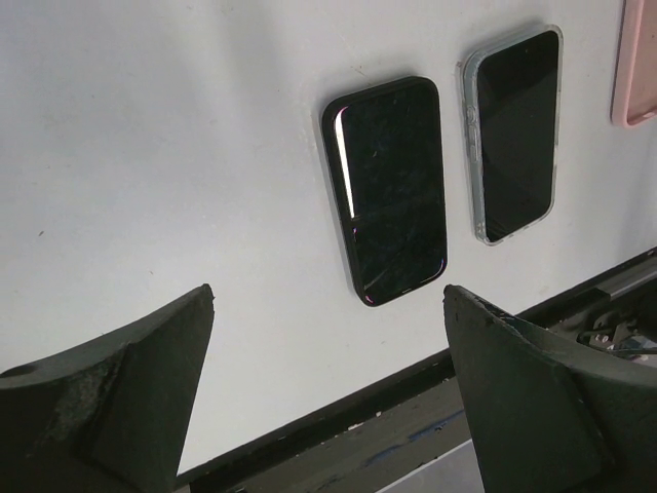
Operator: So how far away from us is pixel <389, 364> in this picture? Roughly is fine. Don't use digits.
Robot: Three hundred fifty-six millimetres.
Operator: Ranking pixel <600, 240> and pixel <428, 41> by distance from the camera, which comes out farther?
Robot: Pixel <600, 240>.
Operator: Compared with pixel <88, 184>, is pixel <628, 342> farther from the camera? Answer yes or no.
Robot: Yes.
